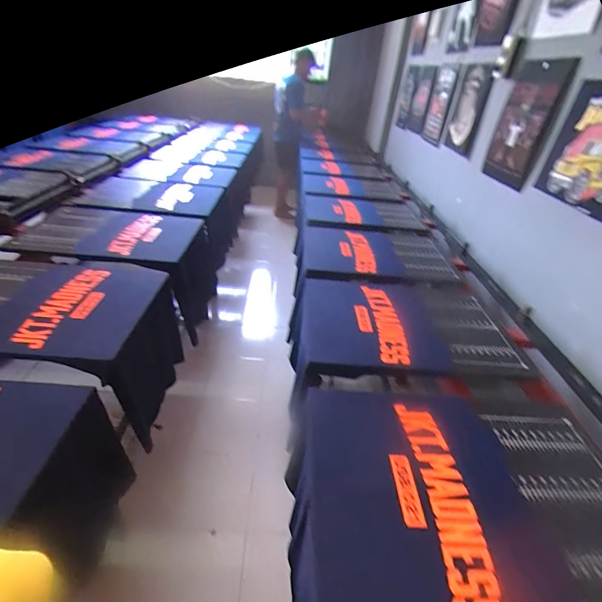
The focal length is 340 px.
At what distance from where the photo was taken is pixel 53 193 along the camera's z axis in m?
1.54

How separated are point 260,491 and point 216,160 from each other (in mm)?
1998

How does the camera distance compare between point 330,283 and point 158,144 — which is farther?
point 158,144

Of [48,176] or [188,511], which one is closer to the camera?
[188,511]

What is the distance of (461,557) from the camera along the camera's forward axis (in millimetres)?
511

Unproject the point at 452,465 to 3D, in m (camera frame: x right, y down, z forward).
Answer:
(0.283, 0.306, 0.631)

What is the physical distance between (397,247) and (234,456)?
111.7 cm

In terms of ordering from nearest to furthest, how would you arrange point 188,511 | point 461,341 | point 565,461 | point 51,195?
1. point 565,461
2. point 461,341
3. point 188,511
4. point 51,195

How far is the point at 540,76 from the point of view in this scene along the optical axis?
1113 mm

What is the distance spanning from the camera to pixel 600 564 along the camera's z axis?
0.52 m

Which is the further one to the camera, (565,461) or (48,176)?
(48,176)

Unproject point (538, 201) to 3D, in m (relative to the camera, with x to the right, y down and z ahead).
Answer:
(0.817, -0.341, 1.164)

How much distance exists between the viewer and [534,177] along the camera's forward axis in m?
1.15

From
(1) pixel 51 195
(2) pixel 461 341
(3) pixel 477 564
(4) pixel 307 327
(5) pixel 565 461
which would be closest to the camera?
(3) pixel 477 564

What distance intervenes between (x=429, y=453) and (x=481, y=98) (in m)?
1.57

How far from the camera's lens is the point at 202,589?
41.91 inches

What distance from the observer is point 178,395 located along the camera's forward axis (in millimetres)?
1644

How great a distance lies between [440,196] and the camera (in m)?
1.71

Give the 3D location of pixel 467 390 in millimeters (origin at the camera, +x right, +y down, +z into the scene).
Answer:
(398, 214, 812)

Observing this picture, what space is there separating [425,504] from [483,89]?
166.5cm

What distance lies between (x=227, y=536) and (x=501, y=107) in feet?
6.22

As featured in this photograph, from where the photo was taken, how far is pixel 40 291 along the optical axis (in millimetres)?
915

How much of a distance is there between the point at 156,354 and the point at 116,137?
1.61 m
